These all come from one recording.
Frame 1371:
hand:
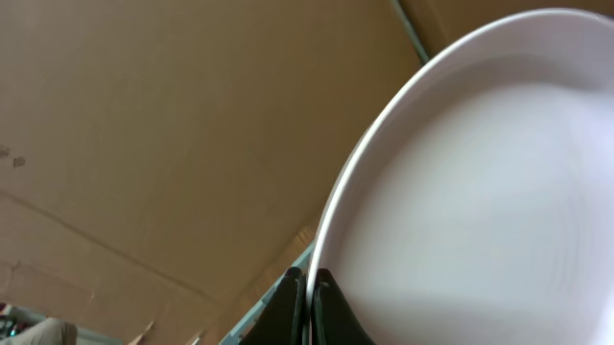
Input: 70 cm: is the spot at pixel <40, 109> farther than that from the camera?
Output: No.
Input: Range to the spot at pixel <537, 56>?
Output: 12.9 cm.
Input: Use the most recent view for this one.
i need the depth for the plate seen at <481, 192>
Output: 13.7 cm.
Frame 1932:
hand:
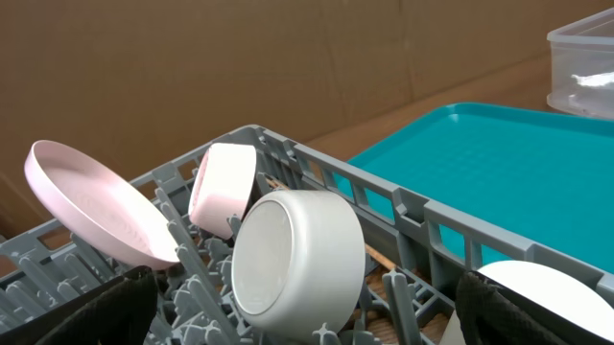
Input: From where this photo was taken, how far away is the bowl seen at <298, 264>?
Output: 18.9 cm.
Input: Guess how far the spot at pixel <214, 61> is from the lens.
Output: 51.3 cm.
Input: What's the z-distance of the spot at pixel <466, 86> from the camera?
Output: 61.3 cm.
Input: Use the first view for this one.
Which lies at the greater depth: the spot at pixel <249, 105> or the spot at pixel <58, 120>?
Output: The spot at pixel <249, 105>.
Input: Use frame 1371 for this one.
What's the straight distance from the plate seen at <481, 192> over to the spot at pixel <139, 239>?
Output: 52.9 cm.
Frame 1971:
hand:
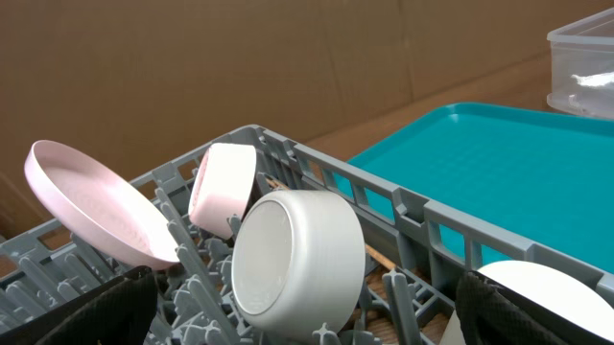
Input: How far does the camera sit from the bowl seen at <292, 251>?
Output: 19.6 cm.
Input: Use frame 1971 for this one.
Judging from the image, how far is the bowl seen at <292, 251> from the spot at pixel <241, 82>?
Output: 41.0 cm.
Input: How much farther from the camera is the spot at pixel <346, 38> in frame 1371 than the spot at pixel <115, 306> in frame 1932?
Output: 47.9 cm.
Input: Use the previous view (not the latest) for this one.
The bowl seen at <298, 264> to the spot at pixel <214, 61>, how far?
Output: 42.9 cm.
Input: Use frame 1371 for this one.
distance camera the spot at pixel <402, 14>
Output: 57.9 cm.
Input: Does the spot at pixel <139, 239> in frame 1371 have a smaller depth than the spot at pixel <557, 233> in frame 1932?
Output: No.
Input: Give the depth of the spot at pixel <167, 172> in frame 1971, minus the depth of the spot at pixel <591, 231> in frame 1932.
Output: 19.1 cm.
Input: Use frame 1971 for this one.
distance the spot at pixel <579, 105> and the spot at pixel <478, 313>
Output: 47.9 cm.
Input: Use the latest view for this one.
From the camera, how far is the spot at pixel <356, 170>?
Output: 27.2 cm.
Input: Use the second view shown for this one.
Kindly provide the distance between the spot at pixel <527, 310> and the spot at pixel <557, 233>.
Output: 26.7 cm.
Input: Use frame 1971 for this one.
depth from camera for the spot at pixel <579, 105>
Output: 41.6 cm.
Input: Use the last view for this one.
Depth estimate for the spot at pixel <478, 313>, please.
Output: 8.4 cm.
